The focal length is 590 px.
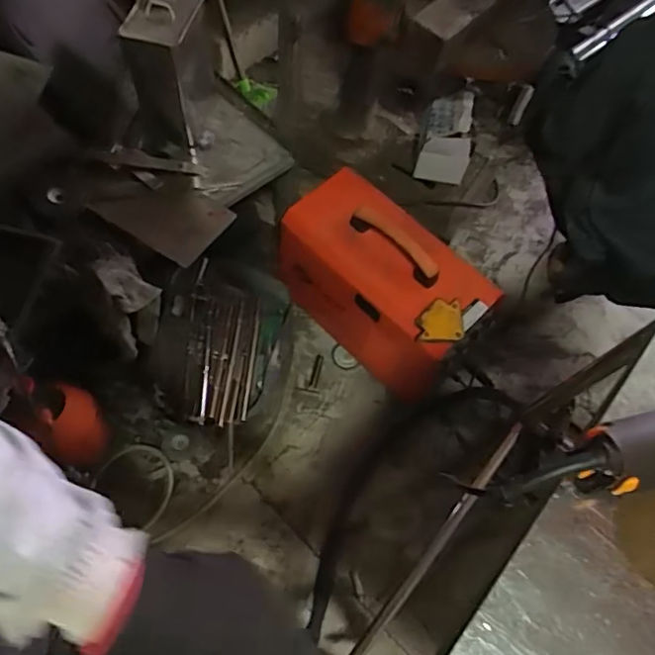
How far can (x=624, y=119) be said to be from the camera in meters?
1.145

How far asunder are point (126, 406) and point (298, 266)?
1.719 ft

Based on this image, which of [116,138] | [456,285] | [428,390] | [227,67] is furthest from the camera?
[227,67]

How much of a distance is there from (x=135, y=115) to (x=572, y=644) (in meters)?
1.205

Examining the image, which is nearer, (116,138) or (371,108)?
(116,138)

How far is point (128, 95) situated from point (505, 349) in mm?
1111

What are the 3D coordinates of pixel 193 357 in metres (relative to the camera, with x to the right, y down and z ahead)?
(-0.278, 0.063, 1.220)

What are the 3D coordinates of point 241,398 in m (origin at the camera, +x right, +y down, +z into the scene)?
(-0.170, 0.141, 1.171)

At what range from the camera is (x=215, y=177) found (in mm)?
1181

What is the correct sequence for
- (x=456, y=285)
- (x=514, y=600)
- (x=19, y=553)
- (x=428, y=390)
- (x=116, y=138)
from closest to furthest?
(x=19, y=553), (x=514, y=600), (x=456, y=285), (x=116, y=138), (x=428, y=390)

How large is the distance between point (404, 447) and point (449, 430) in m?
0.112

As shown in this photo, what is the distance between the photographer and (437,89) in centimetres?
177.5

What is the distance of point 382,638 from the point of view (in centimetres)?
123.3

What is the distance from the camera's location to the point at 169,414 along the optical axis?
1185mm

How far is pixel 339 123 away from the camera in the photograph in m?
1.677

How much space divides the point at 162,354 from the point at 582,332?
3.484ft

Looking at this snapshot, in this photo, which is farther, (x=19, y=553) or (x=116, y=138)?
(x=116, y=138)

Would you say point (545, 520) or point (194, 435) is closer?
point (545, 520)

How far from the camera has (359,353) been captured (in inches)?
53.84

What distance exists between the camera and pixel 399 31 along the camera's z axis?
4.317 ft

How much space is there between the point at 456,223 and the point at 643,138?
0.571 m

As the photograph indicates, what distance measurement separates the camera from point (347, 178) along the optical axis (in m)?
1.191

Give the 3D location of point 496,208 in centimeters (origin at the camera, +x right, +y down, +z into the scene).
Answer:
(48.8, -34.5, 170.4)
